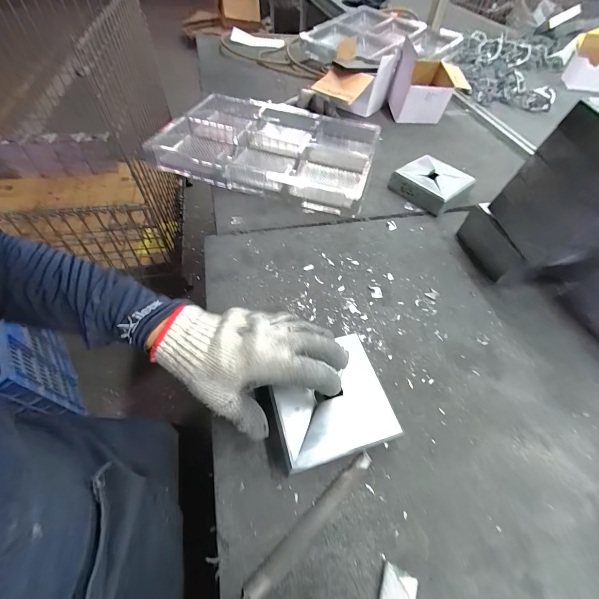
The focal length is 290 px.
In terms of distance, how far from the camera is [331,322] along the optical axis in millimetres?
432

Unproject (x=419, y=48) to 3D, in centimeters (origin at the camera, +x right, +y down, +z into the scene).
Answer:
(41.7, -87.1, 100.7)

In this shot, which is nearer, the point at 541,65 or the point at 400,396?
the point at 400,396

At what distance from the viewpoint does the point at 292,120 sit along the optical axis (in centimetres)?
74.0

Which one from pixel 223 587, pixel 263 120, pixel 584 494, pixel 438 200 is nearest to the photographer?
pixel 223 587

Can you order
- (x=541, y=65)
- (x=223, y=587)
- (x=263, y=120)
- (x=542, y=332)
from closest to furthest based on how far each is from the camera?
(x=223, y=587), (x=542, y=332), (x=263, y=120), (x=541, y=65)

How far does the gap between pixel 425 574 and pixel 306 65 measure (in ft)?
4.334

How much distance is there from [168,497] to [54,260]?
11.92 inches

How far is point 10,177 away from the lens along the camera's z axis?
4.980 ft

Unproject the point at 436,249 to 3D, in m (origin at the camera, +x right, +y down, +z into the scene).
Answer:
(0.256, -0.094, 0.542)

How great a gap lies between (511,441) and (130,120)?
1.311 meters

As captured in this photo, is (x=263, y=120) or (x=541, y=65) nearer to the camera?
(x=263, y=120)

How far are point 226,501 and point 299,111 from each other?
0.808 m

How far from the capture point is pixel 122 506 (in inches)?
12.94

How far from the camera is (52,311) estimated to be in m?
0.290

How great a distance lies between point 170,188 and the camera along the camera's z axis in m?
1.378

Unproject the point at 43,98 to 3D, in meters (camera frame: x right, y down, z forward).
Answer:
(-1.355, -1.064, 1.536)

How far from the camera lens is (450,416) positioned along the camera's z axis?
14.11 inches

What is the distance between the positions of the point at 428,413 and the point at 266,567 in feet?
0.776

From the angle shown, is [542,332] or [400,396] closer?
[400,396]

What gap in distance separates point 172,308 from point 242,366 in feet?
0.329

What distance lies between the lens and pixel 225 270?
0.476 meters

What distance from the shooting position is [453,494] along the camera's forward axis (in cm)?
31.0
